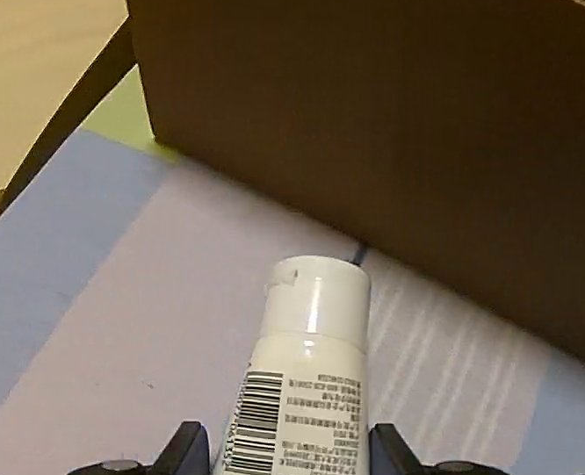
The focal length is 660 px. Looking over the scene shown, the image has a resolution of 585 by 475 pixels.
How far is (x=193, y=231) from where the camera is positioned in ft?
0.715

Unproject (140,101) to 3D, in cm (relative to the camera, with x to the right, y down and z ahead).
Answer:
(-6.0, -5.4, 25.0)

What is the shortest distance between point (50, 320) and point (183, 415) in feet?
0.179

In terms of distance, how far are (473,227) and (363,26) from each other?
0.066 meters

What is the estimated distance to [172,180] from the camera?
22.9 centimetres

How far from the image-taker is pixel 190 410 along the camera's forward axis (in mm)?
184

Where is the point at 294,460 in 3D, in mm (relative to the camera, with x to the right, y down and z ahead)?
(0, 46, 130)

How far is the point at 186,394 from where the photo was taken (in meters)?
0.187

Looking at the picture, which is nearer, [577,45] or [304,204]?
[577,45]

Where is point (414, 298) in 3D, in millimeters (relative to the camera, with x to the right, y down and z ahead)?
(39, 19, 207)

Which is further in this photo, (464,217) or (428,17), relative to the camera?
(464,217)

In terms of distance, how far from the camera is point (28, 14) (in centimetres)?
70.8

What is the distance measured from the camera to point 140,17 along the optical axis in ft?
0.612

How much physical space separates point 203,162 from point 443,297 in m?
0.096

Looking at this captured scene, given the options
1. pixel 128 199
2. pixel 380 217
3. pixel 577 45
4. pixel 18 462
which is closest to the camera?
pixel 577 45

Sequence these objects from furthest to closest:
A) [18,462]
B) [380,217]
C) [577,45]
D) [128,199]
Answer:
1. [128,199]
2. [380,217]
3. [18,462]
4. [577,45]

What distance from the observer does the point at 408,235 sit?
0.651ft

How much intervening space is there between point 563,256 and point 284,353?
81 mm

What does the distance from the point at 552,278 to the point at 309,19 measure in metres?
0.098

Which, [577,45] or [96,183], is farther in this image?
[96,183]

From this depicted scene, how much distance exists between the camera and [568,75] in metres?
0.126

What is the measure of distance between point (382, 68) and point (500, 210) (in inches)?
1.94

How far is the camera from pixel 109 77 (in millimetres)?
490
